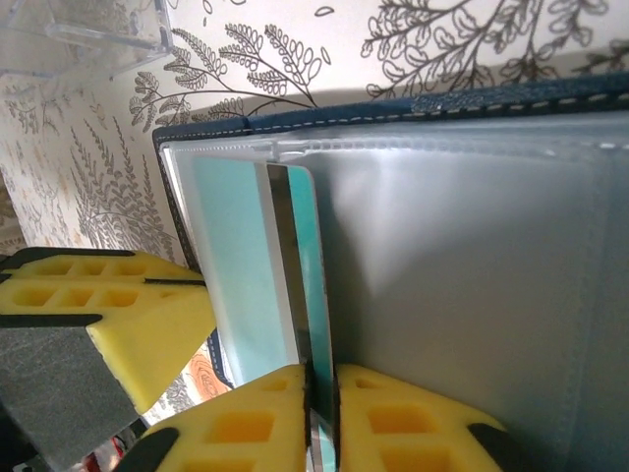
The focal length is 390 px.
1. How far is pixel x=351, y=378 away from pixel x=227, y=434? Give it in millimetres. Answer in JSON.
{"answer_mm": 27}
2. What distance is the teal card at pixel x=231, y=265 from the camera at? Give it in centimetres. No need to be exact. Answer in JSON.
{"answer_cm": 12}
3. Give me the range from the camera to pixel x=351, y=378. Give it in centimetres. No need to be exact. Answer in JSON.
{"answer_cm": 8}
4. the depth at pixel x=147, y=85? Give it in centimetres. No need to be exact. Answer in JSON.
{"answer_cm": 14}
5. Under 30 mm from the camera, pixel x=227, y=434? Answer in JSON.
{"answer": false}
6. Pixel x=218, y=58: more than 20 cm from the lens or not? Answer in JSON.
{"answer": false}
